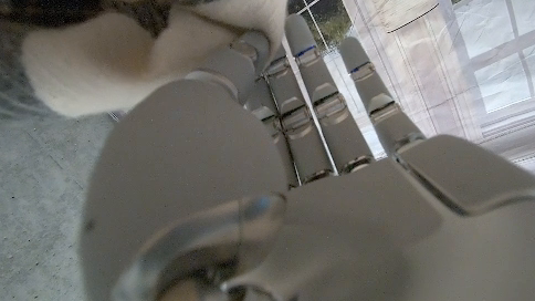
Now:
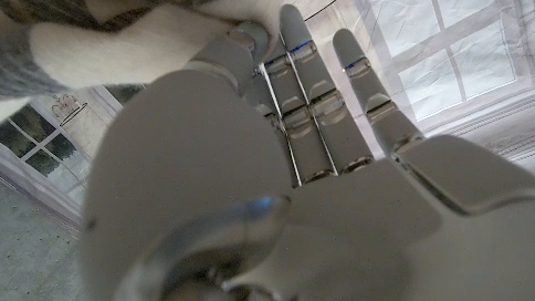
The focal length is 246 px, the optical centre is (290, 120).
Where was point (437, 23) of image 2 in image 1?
[512, 32]
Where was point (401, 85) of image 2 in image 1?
[476, 82]
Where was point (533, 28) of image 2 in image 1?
out of view
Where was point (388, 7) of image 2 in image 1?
[470, 18]
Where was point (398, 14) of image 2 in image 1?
[479, 24]
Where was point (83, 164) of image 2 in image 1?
hidden
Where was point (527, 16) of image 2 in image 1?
out of view
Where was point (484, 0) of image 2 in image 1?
out of view
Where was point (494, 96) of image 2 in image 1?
out of view
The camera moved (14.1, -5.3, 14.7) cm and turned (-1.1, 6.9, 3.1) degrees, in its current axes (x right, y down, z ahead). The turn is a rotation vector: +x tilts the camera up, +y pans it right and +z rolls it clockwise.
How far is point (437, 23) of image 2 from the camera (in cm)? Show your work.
Same point in image 1: (512, 32)
Lens distortion: small, but non-square pixels can throw off triangulation
Estimated depth ≈ 41.6 cm
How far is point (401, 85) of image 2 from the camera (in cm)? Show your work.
Same point in image 1: (476, 82)
Lens distortion: small
With the camera's turn undone = (476, 82) rotated by (1.1, -6.9, -3.1) degrees = (431, 72)
Parallax in x = 431 − 401 = 30 px
Pixels from centre = 431 − 290 = 141 px
Depth = (focal length × move right − pixels from centre × move ahead) ÷ parallax = (246 × 14.1 − 141 × 14.7) ÷ 30 = (3468.6 − 2072.7) ÷ 30 = 1395.9 ÷ 30 = 46.5 cm
